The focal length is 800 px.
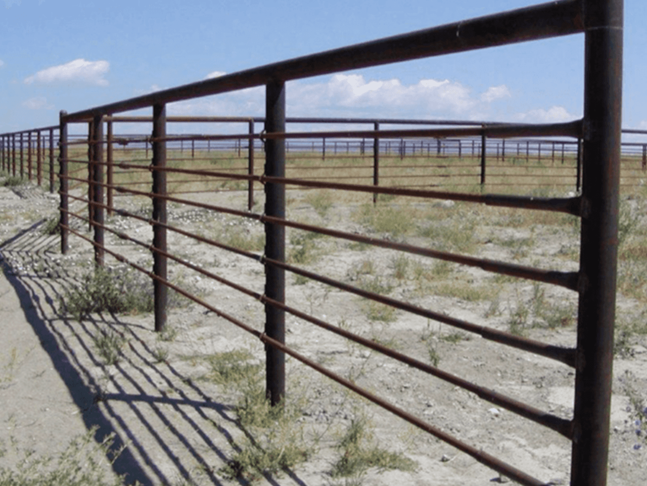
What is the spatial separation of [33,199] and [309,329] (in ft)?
36.2

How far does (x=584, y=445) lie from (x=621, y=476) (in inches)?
55.3

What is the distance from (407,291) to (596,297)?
4657 mm

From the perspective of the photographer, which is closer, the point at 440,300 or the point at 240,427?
the point at 240,427

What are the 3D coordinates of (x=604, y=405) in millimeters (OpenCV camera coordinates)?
(610, 351, 1747)

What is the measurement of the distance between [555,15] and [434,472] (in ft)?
5.78

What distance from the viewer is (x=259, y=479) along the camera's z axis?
9.39ft

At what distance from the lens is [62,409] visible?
368 centimetres

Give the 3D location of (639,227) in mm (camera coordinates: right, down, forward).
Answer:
(4021, -200, 10257)

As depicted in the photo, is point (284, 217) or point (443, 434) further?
point (284, 217)

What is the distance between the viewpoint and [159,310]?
5.08m

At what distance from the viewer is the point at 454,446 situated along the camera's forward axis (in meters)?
2.18

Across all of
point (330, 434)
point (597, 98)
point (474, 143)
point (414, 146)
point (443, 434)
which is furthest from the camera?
point (414, 146)

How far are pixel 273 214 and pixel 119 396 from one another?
3.83ft

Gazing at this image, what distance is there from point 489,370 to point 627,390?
30.1 inches

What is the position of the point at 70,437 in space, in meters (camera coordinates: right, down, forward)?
(-1.05, 0.80, 3.31)

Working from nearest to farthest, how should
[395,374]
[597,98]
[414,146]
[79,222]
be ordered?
1. [597,98]
2. [395,374]
3. [79,222]
4. [414,146]

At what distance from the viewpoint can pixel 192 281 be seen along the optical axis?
6455 millimetres

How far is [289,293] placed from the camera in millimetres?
6224

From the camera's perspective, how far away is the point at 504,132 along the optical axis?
6.41 feet

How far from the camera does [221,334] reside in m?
4.97

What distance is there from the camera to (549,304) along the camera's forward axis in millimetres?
5785

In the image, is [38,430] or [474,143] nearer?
[38,430]
